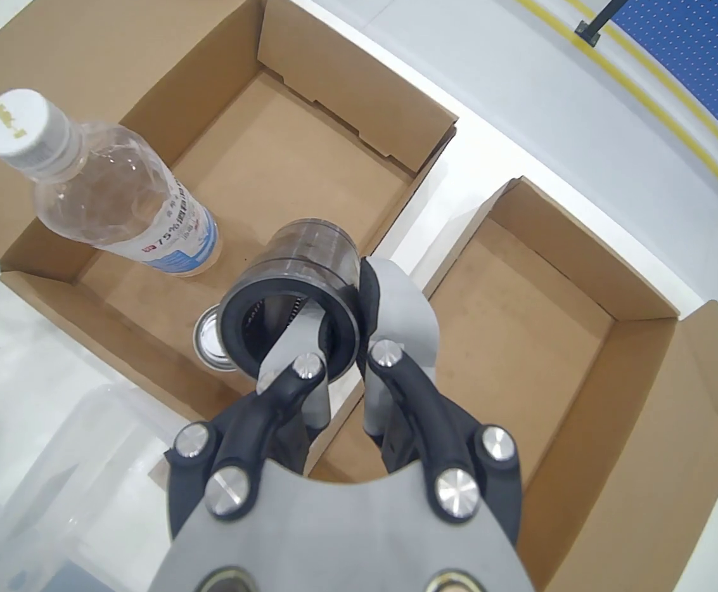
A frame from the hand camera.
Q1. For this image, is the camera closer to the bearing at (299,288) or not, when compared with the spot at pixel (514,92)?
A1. Yes.

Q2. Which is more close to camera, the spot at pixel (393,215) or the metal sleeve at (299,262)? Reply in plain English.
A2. Comparing the spot at pixel (393,215) and the metal sleeve at (299,262), the smaller distance from the camera belongs to the metal sleeve at (299,262).

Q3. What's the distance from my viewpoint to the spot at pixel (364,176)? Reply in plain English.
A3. Judging by eye, the spot at pixel (364,176) is 31.0 cm from the camera.

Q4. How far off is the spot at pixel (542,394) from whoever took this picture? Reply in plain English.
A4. The range from the camera to the spot at pixel (542,394) is 31.7 cm.

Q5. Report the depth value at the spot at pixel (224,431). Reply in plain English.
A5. The distance from the camera to the spot at pixel (224,431) comes out to 7.6 cm.

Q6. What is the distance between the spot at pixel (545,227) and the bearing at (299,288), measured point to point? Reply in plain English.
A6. The bearing at (299,288) lies at a distance from the spot at pixel (545,227) of about 29.1 cm.

